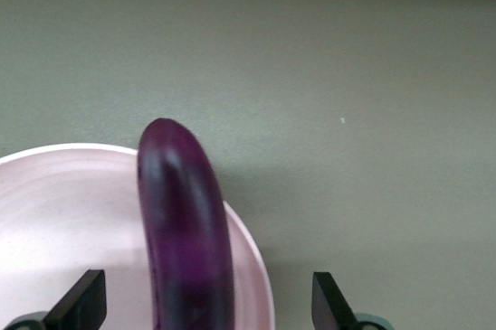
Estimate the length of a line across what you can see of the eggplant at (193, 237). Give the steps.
Physical span: about 3.7 cm
Opposite edges: (146, 242), (229, 235)
Span in pixels = sqrt((229 - 146)^2 + (242 - 235)^2) = 83 px
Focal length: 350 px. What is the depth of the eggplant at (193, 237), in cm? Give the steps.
Depth = focal length * physical span / span in pixels = 350 * 3.7 / 83 = 15.6 cm
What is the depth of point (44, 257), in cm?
18.5
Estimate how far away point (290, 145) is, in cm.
22.4
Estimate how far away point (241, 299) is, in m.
0.20
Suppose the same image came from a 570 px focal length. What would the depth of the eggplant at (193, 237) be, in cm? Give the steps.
Depth = focal length * physical span / span in pixels = 570 * 3.7 / 83 = 25.4 cm
